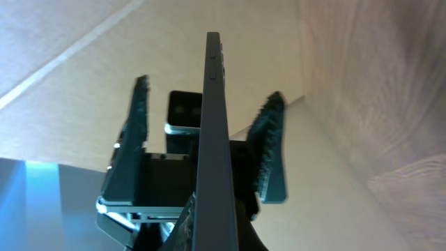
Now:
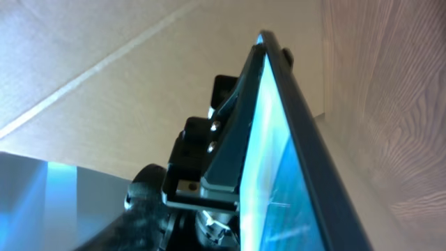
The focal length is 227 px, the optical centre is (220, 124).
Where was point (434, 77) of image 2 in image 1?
[401, 54]
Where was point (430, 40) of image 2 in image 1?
[396, 16]
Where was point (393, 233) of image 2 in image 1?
[370, 207]
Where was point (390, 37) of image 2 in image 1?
[360, 16]
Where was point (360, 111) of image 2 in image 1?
[336, 92]
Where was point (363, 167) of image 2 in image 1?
[342, 147]
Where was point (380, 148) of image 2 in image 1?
[356, 127]
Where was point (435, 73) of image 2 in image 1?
[401, 50]
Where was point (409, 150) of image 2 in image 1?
[381, 127]
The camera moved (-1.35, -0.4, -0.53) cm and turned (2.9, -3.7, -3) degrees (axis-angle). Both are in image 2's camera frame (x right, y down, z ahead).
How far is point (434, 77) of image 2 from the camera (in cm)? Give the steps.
In image 1: (401, 54)
Lens distortion: small
With the camera's turn undone = (401, 54) rotated by (-2.9, 3.7, 3) degrees = (427, 73)
Disparity in x = 427 - 434 = -7 px, too small to triangulate
Depth: about 28.3 cm
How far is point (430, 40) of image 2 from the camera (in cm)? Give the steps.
In image 1: (396, 16)
Lens distortion: small
With the camera's turn undone = (396, 16) rotated by (-2.9, 3.7, 3) degrees = (422, 34)
Disparity in x = 422 - 430 = -8 px, too small to triangulate
Depth: about 26.2 cm
